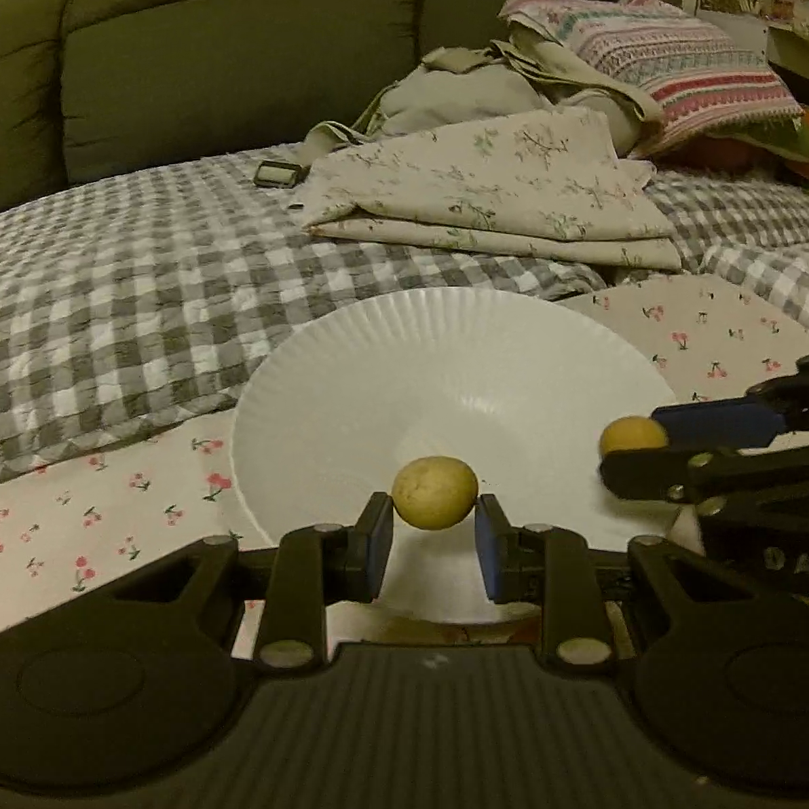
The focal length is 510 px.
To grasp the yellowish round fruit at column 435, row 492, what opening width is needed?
Somewhere near 2.5 centimeters.

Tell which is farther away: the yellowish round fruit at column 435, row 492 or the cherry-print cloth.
the cherry-print cloth

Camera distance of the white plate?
Around 28.0 centimeters.

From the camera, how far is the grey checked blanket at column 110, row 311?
26.2 centimeters from the camera.

